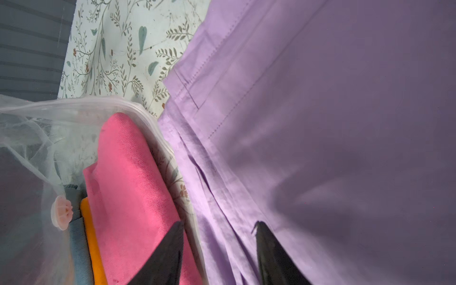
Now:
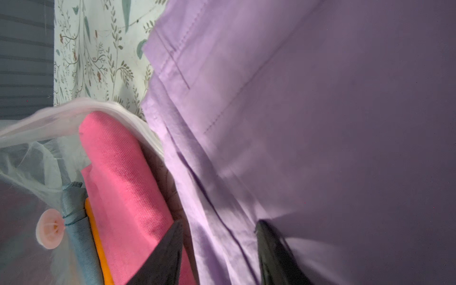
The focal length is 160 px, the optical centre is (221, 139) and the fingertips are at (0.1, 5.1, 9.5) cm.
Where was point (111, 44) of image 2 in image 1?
[125, 62]
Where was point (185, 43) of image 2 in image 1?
[195, 79]
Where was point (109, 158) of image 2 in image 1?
[126, 150]
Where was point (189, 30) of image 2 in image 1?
[198, 71]
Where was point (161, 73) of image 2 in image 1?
[176, 98]
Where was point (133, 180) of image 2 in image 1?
[144, 167]
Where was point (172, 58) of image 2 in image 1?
[185, 87]
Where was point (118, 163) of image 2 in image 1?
[133, 154]
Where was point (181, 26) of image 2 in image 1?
[193, 68]
